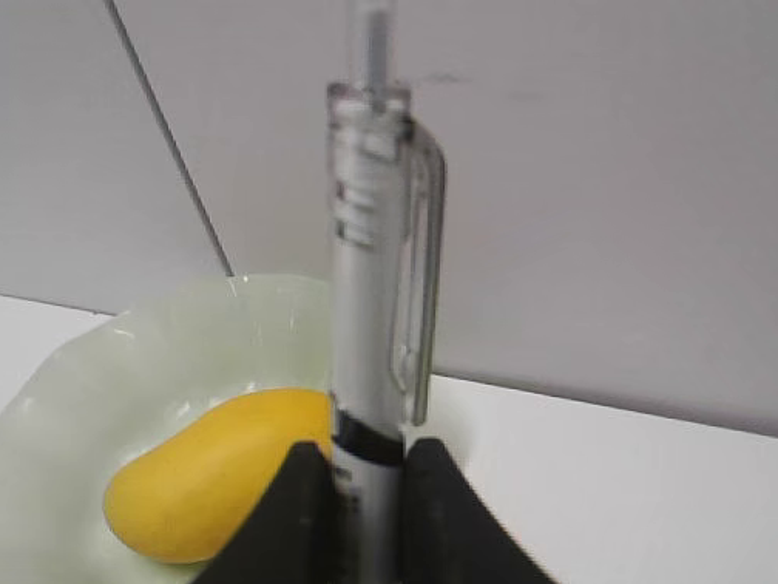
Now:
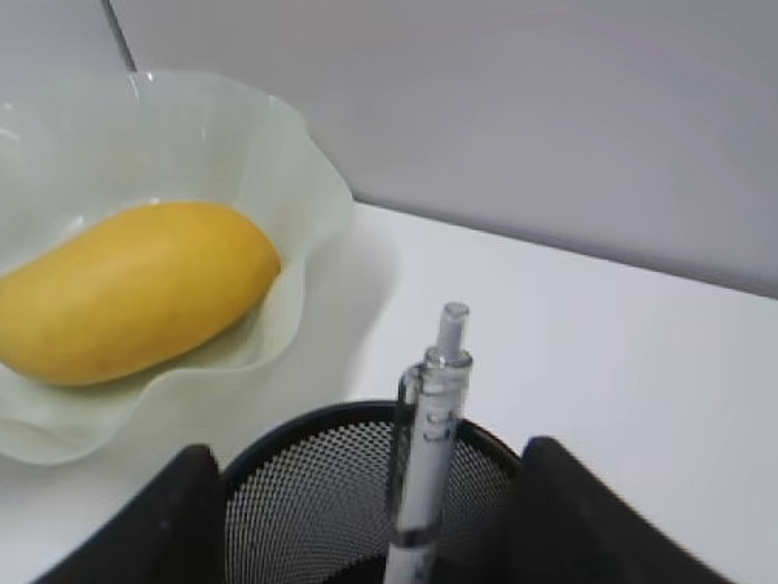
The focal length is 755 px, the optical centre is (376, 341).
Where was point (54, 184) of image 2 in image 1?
[165, 377]
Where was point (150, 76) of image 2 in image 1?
[246, 278]
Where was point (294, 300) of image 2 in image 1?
hidden
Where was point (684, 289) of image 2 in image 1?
[751, 443]
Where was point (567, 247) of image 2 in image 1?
[633, 406]
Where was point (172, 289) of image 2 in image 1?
[272, 468]
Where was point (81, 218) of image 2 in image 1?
[188, 405]
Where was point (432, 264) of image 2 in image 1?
[507, 430]
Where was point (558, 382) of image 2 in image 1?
[638, 540]
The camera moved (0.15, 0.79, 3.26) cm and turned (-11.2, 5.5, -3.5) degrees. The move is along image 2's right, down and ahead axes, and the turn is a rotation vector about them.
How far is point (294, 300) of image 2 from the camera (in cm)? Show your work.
Same point in image 1: hidden, so can't triangulate
Estimated depth ≈ 27.4 cm
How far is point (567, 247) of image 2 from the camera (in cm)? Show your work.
Same point in image 1: (633, 406)
Lens distortion: small
Corrected for the turn = (633, 406) rotated by (11.2, -5.5, 3.5) degrees = (555, 271)
Shift in y = 271 − 247 = 24 px
Pixels from centre = 271 − 341 = -70 px
Depth = (focal length × move down − pixels from centre × move ahead) ÷ shift = (755 × 0.79 − (-70) × 3.26) ÷ 24 = (596.45 − (-228.2)) ÷ 24 = 824.65 ÷ 24 = 34.4 cm
